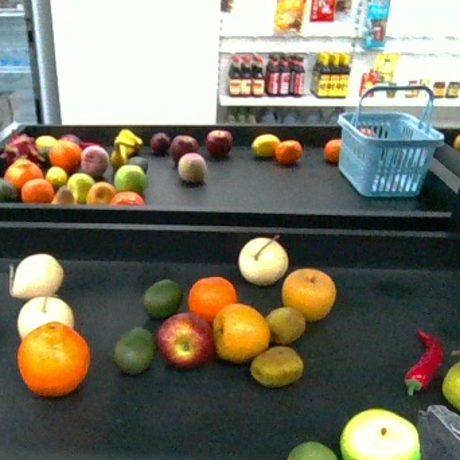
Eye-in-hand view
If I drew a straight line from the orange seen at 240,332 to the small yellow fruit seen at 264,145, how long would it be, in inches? It's about 42.6 in.
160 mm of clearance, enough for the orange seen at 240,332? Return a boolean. true
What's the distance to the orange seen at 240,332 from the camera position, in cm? Roughly 75.6 cm from the viewpoint.
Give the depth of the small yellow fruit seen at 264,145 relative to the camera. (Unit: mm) 1669 mm or so.
